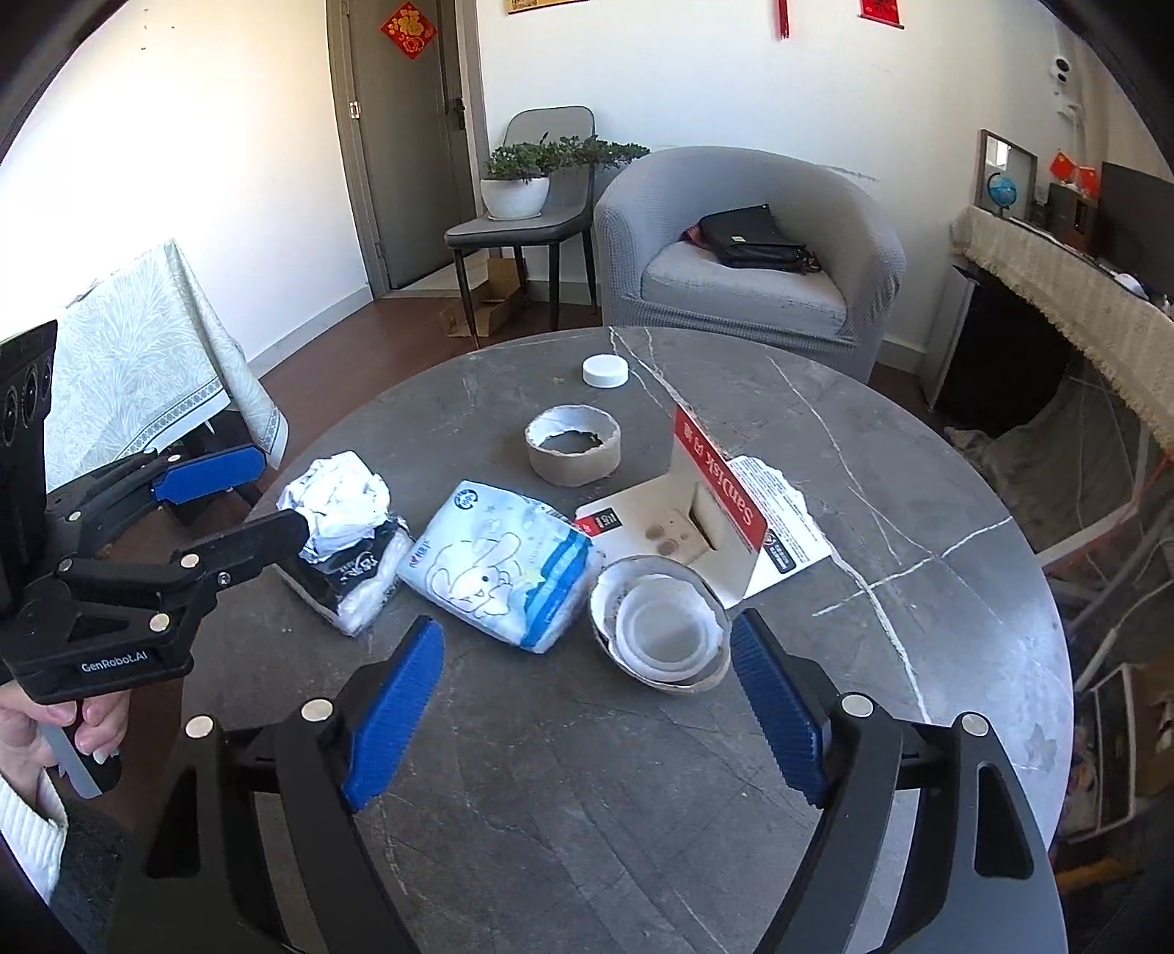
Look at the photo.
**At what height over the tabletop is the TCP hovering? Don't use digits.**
Forty-two millimetres

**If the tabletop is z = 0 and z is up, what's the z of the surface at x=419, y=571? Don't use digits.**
Seventeen millimetres

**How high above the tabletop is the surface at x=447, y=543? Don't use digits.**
Twenty millimetres

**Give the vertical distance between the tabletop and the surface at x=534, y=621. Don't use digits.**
Seventeen millimetres

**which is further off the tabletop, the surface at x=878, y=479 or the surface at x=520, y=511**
The surface at x=520, y=511

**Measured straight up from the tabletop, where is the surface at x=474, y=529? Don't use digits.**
Twenty-one millimetres

